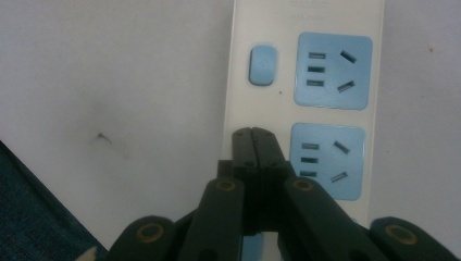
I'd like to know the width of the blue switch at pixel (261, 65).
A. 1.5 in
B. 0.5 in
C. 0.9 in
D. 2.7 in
B
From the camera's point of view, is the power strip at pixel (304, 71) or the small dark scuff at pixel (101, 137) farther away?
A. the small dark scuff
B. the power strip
A
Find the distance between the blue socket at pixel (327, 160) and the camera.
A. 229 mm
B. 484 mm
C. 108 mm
C
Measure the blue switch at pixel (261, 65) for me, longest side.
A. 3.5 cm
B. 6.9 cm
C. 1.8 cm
C
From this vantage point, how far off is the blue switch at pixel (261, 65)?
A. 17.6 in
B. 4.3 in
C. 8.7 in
B
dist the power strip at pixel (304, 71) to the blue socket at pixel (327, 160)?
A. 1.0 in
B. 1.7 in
B
